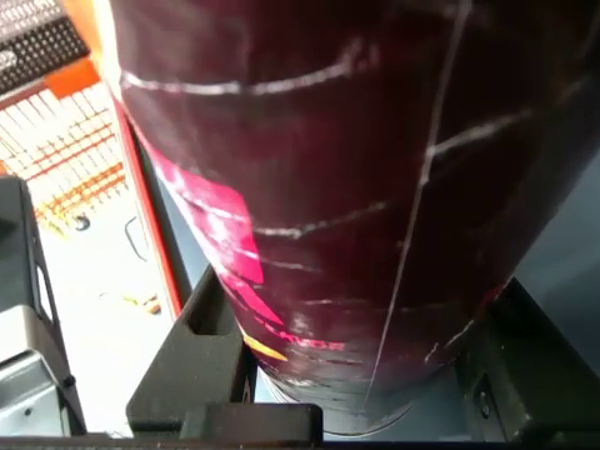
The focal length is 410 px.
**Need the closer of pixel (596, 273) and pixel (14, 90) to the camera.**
Pixel (596, 273)

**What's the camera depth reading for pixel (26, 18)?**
58.1 centimeters

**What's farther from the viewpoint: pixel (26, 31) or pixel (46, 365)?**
Pixel (26, 31)

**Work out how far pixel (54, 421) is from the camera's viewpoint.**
36.3 centimeters

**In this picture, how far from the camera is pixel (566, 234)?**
23.6 centimeters

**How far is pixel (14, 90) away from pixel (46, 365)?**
45.6 centimeters

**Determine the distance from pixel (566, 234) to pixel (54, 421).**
42.8 centimeters

